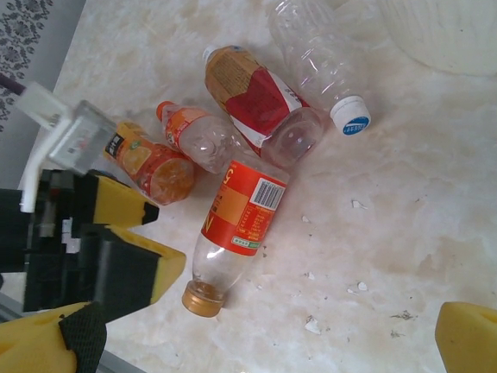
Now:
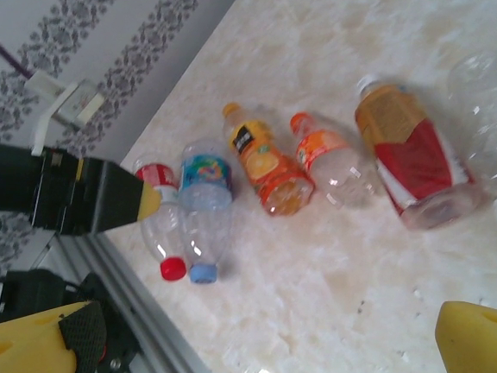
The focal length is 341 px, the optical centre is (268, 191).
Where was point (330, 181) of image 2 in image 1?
[201, 150]
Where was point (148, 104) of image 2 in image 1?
[20, 150]
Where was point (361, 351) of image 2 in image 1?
[276, 289]
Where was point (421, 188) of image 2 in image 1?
[267, 124]
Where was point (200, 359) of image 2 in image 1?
[141, 369]
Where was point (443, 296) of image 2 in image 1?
[324, 211]
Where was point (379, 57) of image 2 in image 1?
[219, 33]
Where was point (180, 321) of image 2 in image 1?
[112, 343]
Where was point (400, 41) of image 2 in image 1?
[233, 14]
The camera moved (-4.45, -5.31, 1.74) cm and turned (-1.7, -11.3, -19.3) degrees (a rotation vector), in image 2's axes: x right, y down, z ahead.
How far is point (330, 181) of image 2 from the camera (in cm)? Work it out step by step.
Same point in image 1: (201, 150)
Lens distortion: small
Corrected for the turn = (201, 150) rotated by (1.7, 11.3, 19.3) degrees = (286, 132)
Shift in y = 132 − 181 = -49 px
Pixels from centre = 132 − 191 = -59 px
Depth = (focal length × move down − pixels from centre × move ahead) / shift = (341 × (-5.31) − (-59) × 1.74) / (-49) = (-1810.71 − (-102.66)) / (-49) = -1708.05 / (-49) = 34.9 cm
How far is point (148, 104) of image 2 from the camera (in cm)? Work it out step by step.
Same point in image 1: (20, 150)
Lens distortion: small
Corrected for the turn = (20, 150) rotated by (1.7, 11.3, 19.3) degrees = (134, 83)
Shift in y = 83 − 104 = -21 px
Pixels from centre = 83 − 191 = -108 px
Depth = (focal length × move down − pixels from centre × move ahead) / shift = (341 × (-5.31) − (-108) × 1.74) / (-21) = (-1810.71 − (-187.92)) / (-21) = -1622.79 / (-21) = 77.3 cm
